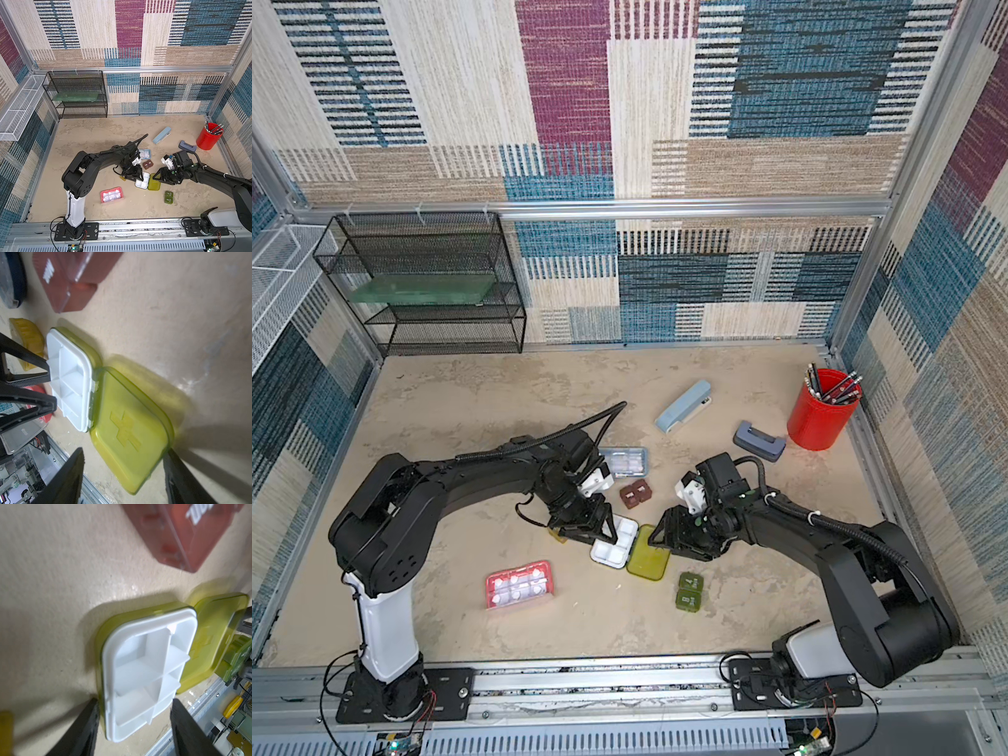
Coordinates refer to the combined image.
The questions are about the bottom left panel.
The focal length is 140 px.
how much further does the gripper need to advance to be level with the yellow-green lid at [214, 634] 5.7 cm
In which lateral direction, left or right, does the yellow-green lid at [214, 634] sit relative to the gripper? right
